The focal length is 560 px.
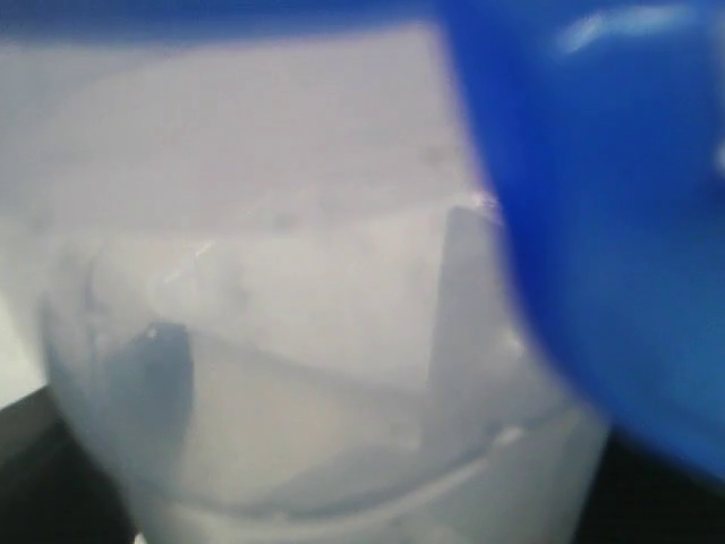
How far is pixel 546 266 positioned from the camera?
0.808ft

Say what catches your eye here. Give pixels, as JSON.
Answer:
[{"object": "container", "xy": [284, 375]}, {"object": "lid", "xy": [612, 203]}]
